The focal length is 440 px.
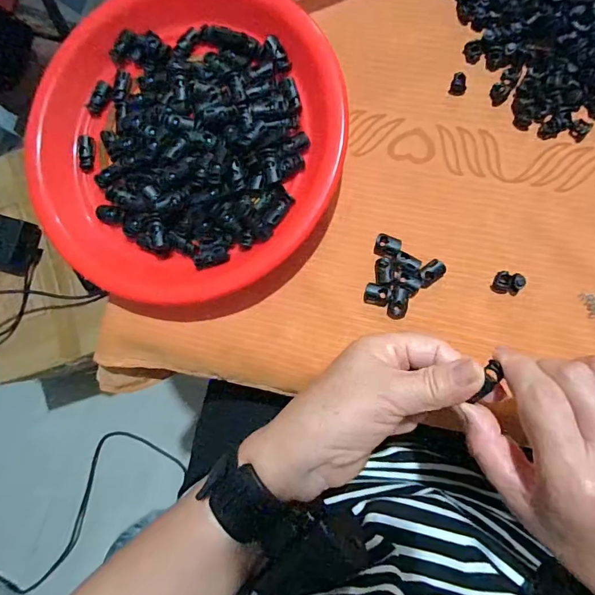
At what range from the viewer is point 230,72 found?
34.4cm

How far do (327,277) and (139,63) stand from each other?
238 millimetres

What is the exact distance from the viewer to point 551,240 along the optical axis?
1.035 ft

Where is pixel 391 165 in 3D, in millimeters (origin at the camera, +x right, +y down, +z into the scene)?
(76, -106, 348)

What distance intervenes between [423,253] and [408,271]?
0.023m

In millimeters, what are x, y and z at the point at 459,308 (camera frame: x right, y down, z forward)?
(125, 8, 331)

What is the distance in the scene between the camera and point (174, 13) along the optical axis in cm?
35.9

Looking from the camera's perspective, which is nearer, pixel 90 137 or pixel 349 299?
pixel 349 299

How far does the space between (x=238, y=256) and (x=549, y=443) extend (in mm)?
234

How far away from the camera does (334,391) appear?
251 mm

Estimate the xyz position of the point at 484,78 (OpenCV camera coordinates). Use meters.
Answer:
(0.149, -0.174, 0.339)

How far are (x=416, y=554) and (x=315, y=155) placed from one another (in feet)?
0.930

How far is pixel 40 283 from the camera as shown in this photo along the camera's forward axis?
74.4cm

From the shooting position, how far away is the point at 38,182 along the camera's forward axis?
36.6 cm

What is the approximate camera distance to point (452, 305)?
0.333 metres

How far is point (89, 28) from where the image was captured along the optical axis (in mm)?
365

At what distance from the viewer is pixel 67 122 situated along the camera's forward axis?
0.373m

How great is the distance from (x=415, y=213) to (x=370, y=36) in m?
0.153

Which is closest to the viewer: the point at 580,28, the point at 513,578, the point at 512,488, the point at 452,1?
the point at 512,488

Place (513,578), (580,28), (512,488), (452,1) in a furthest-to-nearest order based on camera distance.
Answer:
(452,1)
(580,28)
(513,578)
(512,488)

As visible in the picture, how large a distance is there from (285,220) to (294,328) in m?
0.083

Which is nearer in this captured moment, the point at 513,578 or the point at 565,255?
the point at 513,578

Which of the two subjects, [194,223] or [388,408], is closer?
[388,408]
